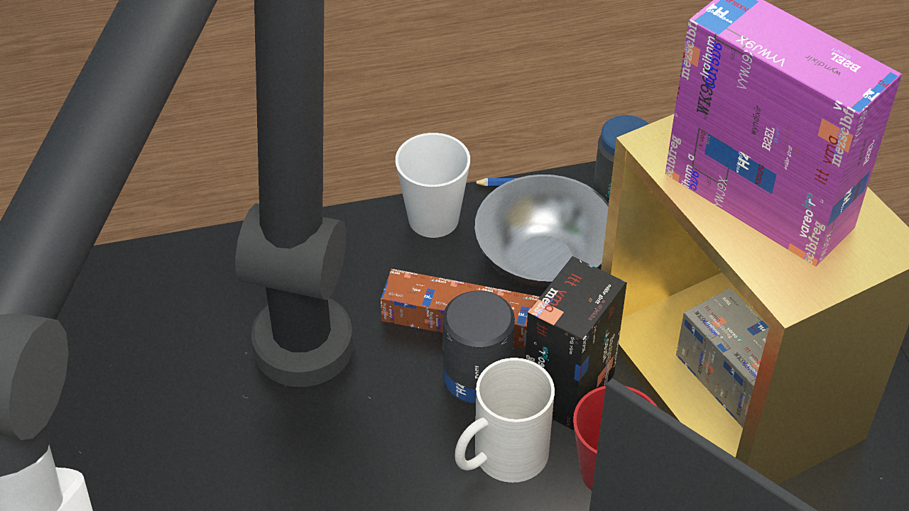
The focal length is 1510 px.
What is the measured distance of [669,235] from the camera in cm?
159.6

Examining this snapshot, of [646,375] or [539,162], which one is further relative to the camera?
[539,162]

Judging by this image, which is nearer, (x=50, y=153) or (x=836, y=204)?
(x=50, y=153)

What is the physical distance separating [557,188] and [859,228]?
454 mm

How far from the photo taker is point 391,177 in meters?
3.096

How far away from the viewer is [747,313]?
157.3cm

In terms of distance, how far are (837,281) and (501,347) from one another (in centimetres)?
36.2

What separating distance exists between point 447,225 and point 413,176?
70mm

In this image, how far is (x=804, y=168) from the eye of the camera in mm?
1287

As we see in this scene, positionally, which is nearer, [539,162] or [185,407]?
[185,407]

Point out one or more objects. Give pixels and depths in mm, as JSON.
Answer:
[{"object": "mug", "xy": [510, 438], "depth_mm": 1486}, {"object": "box", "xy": [778, 123], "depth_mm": 1277}]

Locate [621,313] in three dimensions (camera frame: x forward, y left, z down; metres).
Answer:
(1.548, -0.171, 0.059)

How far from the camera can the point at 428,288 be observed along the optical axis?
166.1cm

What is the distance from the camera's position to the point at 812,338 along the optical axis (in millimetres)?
1348

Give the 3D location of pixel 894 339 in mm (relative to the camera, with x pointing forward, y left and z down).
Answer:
(1442, -420, 80)

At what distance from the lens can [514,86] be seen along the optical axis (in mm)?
3273

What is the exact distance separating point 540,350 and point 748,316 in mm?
226

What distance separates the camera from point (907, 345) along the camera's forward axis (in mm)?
2306
